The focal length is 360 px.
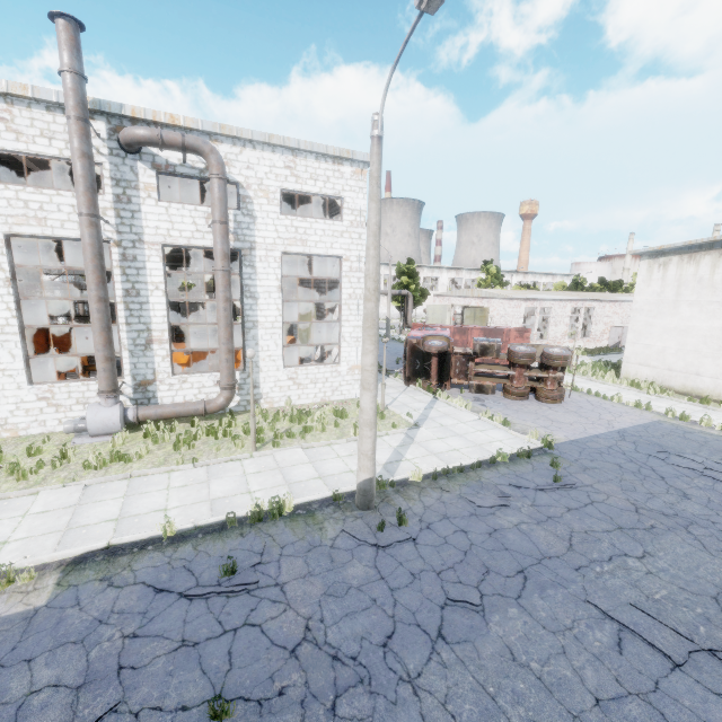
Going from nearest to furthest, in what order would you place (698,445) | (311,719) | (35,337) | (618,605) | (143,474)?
(311,719) → (618,605) → (143,474) → (698,445) → (35,337)

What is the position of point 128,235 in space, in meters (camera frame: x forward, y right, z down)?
(13.10, -8.45, -4.57)

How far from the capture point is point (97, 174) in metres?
20.7

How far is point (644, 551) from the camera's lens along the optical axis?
7887mm

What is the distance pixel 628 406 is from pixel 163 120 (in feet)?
77.8

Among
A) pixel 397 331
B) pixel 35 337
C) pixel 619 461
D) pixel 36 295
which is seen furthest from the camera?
pixel 397 331

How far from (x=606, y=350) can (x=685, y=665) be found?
35.1 metres

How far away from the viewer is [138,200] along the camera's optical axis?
1304 centimetres

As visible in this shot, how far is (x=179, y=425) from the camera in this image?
14.2 meters

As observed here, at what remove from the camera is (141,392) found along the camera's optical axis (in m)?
14.2

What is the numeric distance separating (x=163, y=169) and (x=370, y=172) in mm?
9731

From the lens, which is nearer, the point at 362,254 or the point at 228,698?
the point at 228,698

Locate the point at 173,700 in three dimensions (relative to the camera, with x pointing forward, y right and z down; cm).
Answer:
(483, -251, 453)

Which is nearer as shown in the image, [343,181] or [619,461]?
[619,461]

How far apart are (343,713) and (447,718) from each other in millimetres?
1355

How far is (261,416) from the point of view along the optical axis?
605 inches

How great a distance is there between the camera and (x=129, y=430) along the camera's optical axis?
13.6m

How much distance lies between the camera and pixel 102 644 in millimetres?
5539

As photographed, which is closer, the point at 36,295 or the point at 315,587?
the point at 315,587

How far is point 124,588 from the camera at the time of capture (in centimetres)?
657

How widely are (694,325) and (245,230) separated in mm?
23791

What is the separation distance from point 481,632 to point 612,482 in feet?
24.2

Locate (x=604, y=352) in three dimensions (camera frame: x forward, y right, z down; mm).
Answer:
(34812, 23444, -816)
